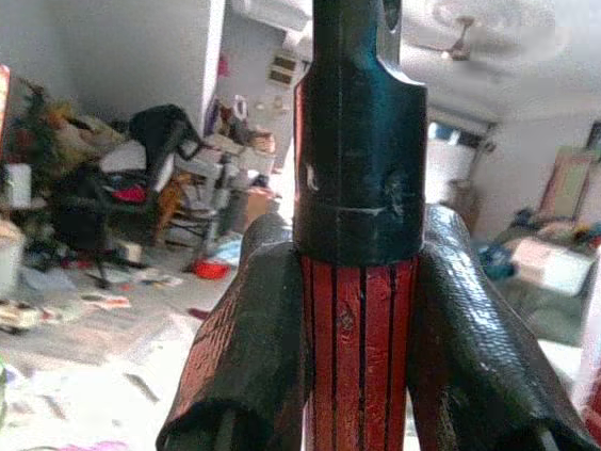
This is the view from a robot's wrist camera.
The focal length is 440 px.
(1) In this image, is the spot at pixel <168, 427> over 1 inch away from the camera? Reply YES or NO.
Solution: YES
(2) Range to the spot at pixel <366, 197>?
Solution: 67 millimetres
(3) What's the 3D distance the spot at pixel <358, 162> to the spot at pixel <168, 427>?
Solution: 47 millimetres
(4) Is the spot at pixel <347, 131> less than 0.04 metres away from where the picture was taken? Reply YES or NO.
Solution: NO
